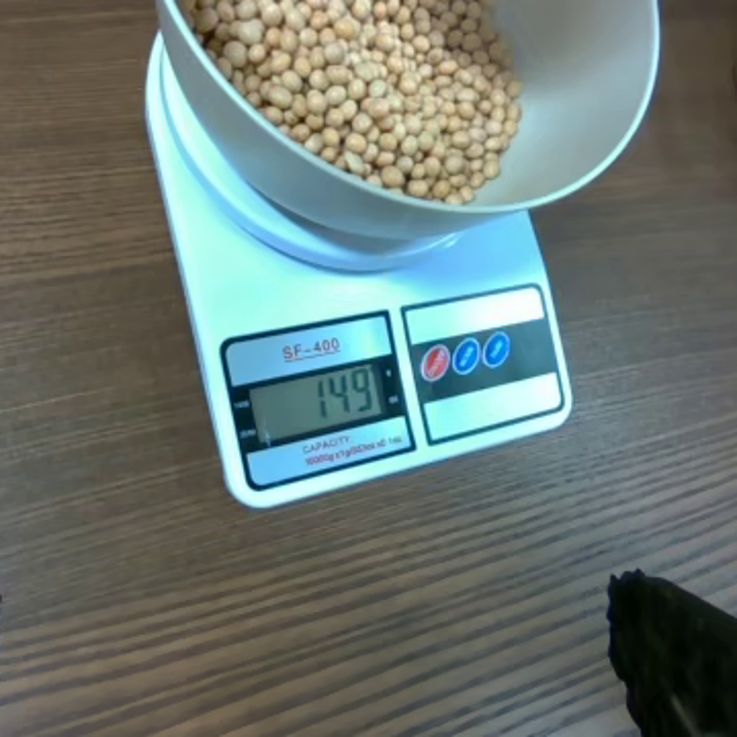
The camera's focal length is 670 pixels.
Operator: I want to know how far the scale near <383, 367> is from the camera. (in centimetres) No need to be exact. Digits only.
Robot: 26
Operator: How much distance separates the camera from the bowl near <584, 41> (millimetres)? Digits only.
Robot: 238
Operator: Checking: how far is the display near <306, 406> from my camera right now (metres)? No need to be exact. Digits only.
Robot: 0.25
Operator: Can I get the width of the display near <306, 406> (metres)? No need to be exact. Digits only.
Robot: 0.02
